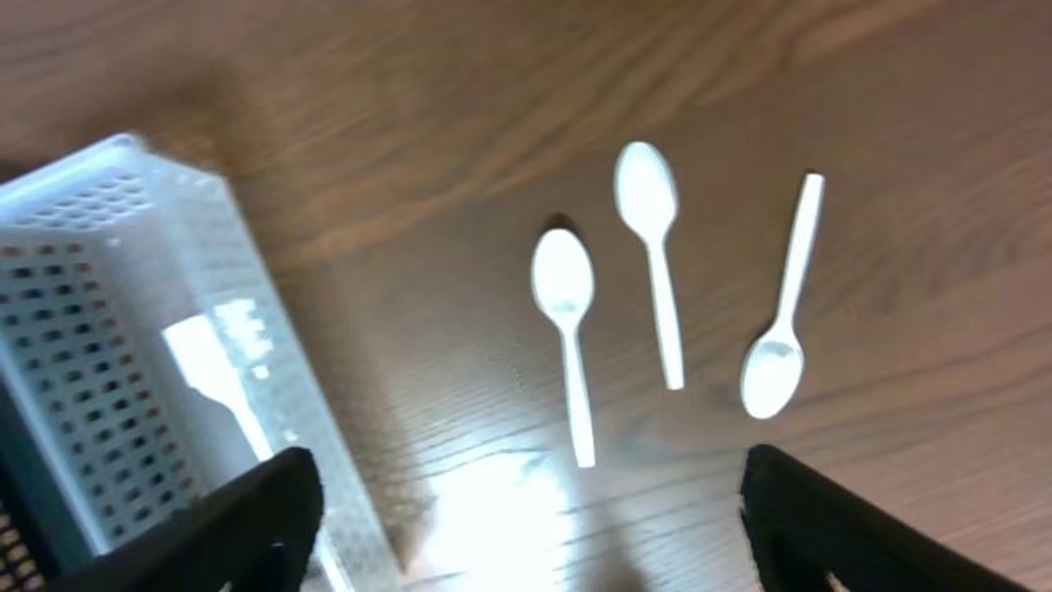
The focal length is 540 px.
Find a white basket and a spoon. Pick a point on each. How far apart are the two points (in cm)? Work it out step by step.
White basket: pixel (129, 257), depth ~ 36.4 cm
Spoon: pixel (773, 370), depth ~ 36.3 cm
Difference across the image ~ 44.9 cm
Depth difference = 36.4 - 36.3 = 0.1 cm
Total distance = sqrt(difference across the image**2 + depth difference**2) = sqrt(44.9**2 + 0.1**2) = 44.9 cm
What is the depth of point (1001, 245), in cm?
35.3
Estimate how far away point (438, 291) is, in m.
0.366
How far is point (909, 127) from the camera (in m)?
0.347
